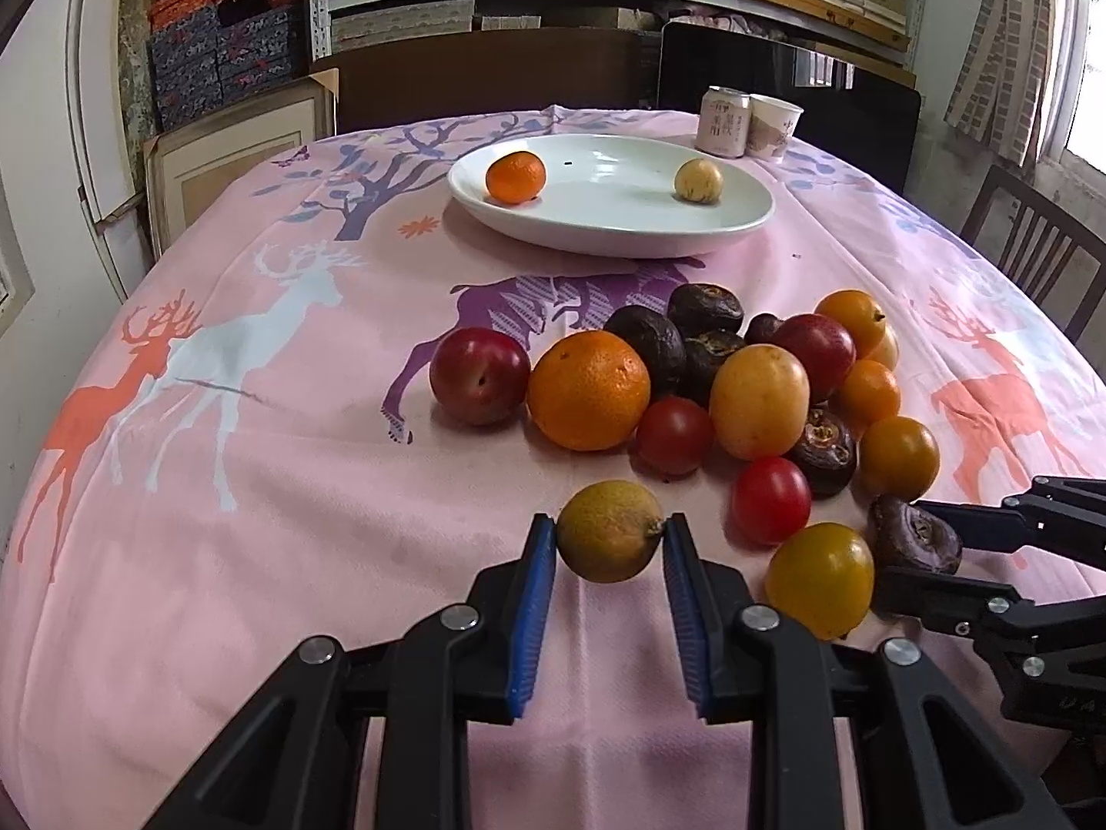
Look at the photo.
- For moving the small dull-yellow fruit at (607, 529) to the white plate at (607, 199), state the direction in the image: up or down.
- up
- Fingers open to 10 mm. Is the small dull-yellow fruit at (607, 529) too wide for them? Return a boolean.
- true
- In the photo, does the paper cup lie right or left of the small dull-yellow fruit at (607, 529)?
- right
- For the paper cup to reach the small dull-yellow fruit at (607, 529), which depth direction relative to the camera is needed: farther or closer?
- closer
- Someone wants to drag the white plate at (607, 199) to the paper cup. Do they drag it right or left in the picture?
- right
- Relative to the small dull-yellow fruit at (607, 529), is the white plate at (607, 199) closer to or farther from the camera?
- farther
